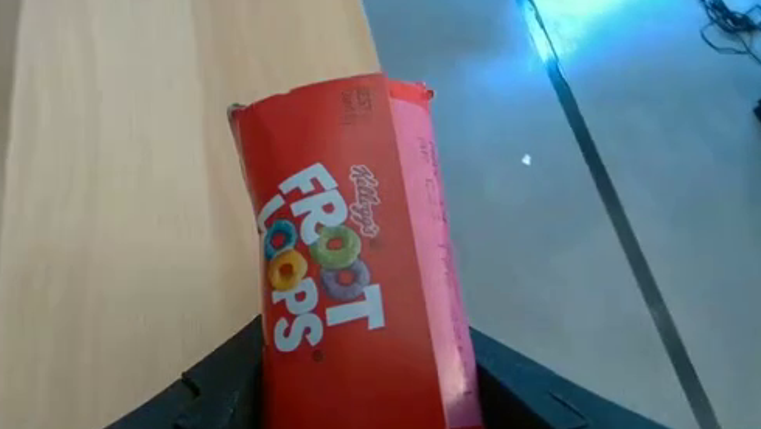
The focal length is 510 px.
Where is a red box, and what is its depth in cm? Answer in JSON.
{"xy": [356, 356], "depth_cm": 6.9}
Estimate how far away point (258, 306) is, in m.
0.224
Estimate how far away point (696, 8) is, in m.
2.394
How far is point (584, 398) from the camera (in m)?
0.066
